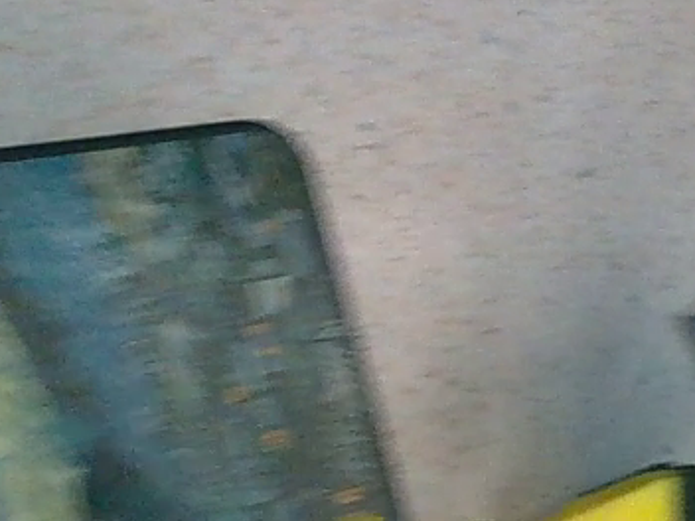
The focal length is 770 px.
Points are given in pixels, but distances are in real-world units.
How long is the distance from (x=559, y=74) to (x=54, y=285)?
25.9 cm

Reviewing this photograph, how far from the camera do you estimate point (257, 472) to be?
0.176 metres

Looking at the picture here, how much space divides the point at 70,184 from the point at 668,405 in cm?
27.4

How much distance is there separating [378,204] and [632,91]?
15.5cm

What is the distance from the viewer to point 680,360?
34.3 cm

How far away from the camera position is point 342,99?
303 millimetres

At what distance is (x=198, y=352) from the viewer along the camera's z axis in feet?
0.579

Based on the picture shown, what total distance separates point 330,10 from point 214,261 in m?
0.164

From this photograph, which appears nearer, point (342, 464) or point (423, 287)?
point (342, 464)

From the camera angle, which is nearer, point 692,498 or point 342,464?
point 342,464

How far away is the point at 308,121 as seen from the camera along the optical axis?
0.971 feet

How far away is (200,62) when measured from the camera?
28.4 centimetres

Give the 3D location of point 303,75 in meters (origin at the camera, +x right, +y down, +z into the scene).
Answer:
(-0.017, -0.071, 0.299)

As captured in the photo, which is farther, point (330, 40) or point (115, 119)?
point (330, 40)

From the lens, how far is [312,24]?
30.5cm

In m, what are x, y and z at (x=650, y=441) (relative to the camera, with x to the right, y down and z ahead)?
(0.134, 0.080, 0.327)

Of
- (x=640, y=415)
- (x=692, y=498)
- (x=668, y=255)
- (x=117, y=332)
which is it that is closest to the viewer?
(x=117, y=332)

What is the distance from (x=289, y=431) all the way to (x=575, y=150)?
22.0 cm

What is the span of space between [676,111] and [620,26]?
0.051 metres

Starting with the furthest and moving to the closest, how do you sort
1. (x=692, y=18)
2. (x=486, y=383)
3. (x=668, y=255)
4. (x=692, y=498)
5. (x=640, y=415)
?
(x=692, y=18)
(x=668, y=255)
(x=640, y=415)
(x=486, y=383)
(x=692, y=498)

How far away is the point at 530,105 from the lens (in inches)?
13.35

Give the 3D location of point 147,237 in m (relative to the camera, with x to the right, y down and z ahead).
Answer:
(-0.045, -0.005, 0.177)

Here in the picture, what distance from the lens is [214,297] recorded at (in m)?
0.180
